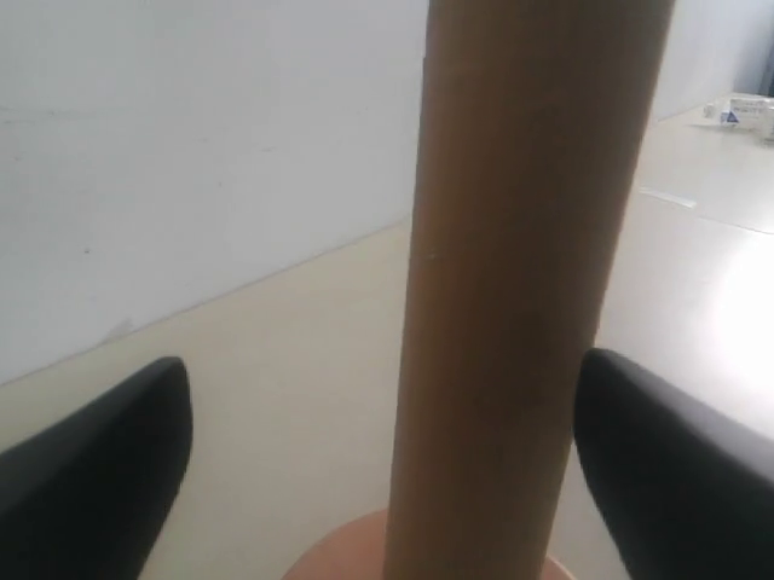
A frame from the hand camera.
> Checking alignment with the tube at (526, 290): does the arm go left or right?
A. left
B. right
B.
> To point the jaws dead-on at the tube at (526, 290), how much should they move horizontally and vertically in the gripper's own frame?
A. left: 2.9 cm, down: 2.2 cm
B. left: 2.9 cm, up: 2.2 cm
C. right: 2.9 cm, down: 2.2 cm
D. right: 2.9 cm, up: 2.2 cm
D.
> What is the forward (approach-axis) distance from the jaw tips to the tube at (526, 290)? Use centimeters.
1.6 cm
